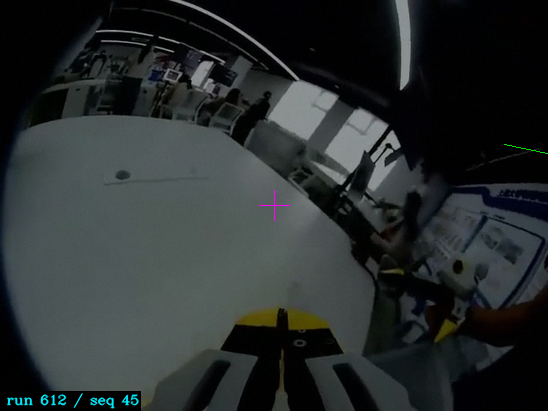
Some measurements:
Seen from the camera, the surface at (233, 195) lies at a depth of 47 centimeters.
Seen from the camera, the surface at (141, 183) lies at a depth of 30 centimeters.
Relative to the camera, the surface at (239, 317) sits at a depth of 22 centimeters.
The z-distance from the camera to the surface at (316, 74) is 333 centimeters.
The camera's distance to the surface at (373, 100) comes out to 302 centimeters.
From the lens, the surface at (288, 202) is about 65 centimeters away.
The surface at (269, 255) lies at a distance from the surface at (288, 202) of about 32 centimeters.
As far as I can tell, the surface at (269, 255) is 37 centimeters from the camera.
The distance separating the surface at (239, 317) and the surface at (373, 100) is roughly 453 centimeters.
